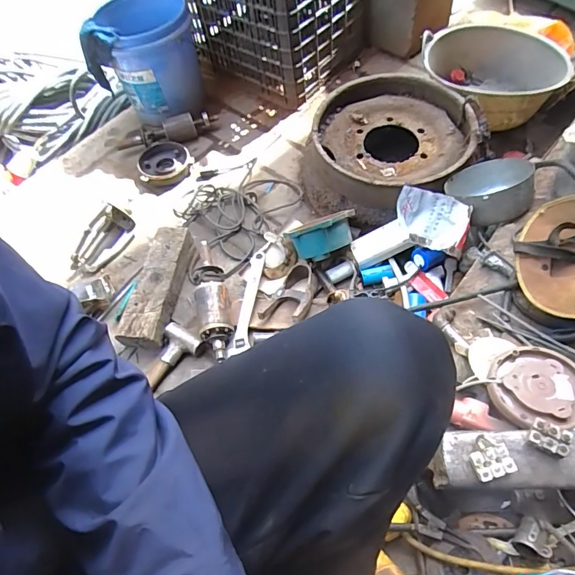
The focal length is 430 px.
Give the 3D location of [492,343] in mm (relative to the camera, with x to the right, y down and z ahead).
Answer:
(338, 96, 676)

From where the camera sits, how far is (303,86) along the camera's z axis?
1412mm

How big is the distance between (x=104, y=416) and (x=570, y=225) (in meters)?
0.752

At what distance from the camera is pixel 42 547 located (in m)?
0.299

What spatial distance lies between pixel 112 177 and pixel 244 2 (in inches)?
25.93

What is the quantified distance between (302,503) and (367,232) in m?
0.864

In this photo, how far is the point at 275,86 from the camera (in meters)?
1.474

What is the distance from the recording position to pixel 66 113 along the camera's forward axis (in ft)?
5.748

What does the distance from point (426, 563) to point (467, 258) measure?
2.054 feet

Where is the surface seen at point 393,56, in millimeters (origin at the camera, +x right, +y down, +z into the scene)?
(365, -771, 1517)

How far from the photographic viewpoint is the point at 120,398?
0.307 meters

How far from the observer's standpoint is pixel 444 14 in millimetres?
1439

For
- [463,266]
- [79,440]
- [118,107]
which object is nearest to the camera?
[79,440]

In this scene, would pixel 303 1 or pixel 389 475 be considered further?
pixel 303 1

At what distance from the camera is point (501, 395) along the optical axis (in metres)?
0.602

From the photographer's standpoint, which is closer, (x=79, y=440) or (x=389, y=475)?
(x=389, y=475)

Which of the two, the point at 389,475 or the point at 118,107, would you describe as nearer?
the point at 389,475

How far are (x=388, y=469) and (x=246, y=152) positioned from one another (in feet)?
4.105

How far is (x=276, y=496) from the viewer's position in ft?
0.876

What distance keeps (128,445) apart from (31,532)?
3.64 inches

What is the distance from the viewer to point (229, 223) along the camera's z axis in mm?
1184

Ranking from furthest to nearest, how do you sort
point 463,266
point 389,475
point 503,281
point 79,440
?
point 463,266 > point 503,281 > point 79,440 > point 389,475

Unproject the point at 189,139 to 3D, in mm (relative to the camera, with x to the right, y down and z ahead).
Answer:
(-308, -462, 1438)
